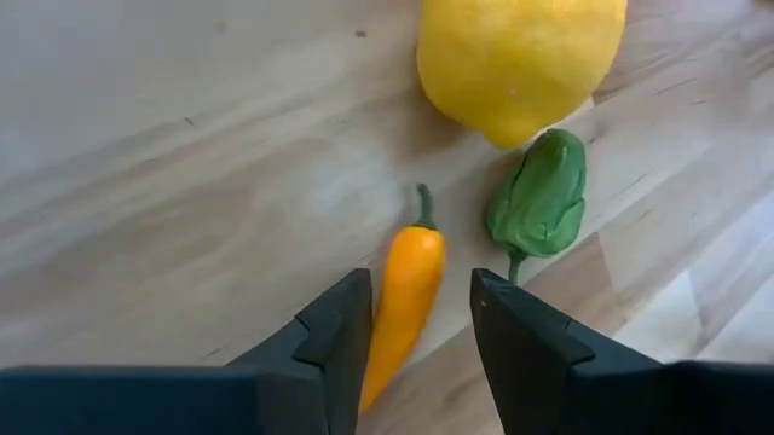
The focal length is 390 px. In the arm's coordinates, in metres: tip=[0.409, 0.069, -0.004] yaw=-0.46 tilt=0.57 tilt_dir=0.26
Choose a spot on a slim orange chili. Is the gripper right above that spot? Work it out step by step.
Slim orange chili: at (402, 303)
Where the gripper would land: (425, 289)
Error right in the picture ≈ -0.009 m
Error up in the picture ≈ -0.002 m
Picture right, in the arm's axes = (cos(yaw), sin(yaw)) = (cos(-0.46), sin(-0.46)) = (0.896, -0.444)
Picture up, in the arm's axes = (-sin(yaw), cos(yaw)) = (0.444, 0.896)
Move = error right × picture right + error up × picture up = -0.009 × (0.896, -0.444) + (-0.002) × (0.444, 0.896) = (-0.009, 0.002) m
New position = tip + move = (0.409, 0.069) + (-0.009, 0.002) = (0.400, 0.071) m
Distance to move = √((-0.009)² + 0.002²) = 0.009 m
Lined up (within 0.02 m)? 0.009 < 0.02, so yes
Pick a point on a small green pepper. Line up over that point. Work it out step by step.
Small green pepper: at (541, 199)
Where the gripper would land: (425, 289)
Error right in the picture ≈ 0.033 m
Error up in the picture ≈ 0.025 m
Picture right, in the arm's axes = (cos(yaw), sin(yaw)) = (cos(-0.46), sin(-0.46)) = (0.896, -0.444)
Picture up, in the arm's axes = (-sin(yaw), cos(yaw)) = (0.444, 0.896)
Move = error right × picture right + error up × picture up = 0.033 × (0.896, -0.444) + 0.025 × (0.444, 0.896) = (0.041, 0.008) m
New position = tip + move = (0.409, 0.069) + (0.041, 0.008) = (0.450, 0.077) m
Distance to move = √(0.041² + 0.008²) = 0.042 m
Lined up to begin with (within 0.02 m)? 0.042 ≥ 0.02, so no
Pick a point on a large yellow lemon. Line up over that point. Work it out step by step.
Large yellow lemon: at (520, 54)
Where the gripper would land: (425, 289)
Error right in the picture ≈ 0.003 m
Error up in the picture ≈ 0.053 m
Picture right, in the arm's axes = (cos(yaw), sin(yaw)) = (cos(-0.46), sin(-0.46)) = (0.896, -0.444)
Picture up, in the arm's axes = (-sin(yaw), cos(yaw)) = (0.444, 0.896)
Move = error right × picture right + error up × picture up = 0.003 × (0.896, -0.444) + 0.053 × (0.444, 0.896) = (0.026, 0.046) m
New position = tip + move = (0.409, 0.069) + (0.026, 0.046) = (0.435, 0.115) m
Distance to move = √(0.026² + 0.046²) = 0.053 m
Lined up to begin with (within 0.02 m)? 0.053 ≥ 0.02, so no
